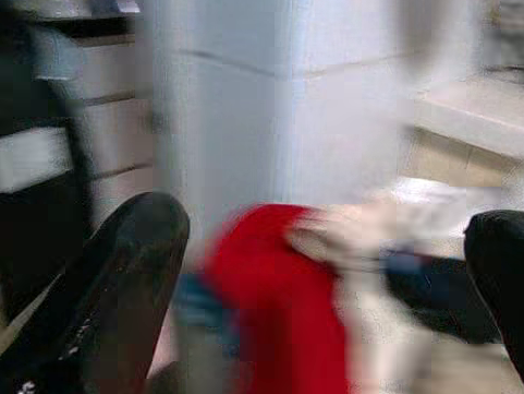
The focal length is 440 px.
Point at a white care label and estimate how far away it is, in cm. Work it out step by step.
Pixel: (10, 164)
Opposite edges: (14, 133), (28, 187)
Size in the image = √((28 - 14)² + (187 - 133)²) = 56 px
Actual size ≈ 4.9 cm
Depth = focal length × actual size / size in the image = 440 × 4.9 / 56 = 38.5 cm
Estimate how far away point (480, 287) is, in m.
0.097
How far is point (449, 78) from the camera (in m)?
0.535
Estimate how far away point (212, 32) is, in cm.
36.1
